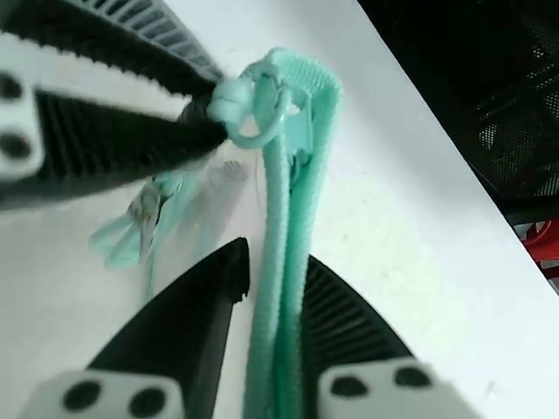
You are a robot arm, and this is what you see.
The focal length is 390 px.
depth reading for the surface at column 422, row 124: 472 millimeters
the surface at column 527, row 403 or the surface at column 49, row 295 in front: The surface at column 49, row 295
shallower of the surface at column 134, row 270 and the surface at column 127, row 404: The surface at column 127, row 404
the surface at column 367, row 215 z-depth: 395 millimeters
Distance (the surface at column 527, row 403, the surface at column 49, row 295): 461 millimeters
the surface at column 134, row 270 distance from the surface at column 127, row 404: 214 millimeters
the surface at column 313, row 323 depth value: 99 millimeters
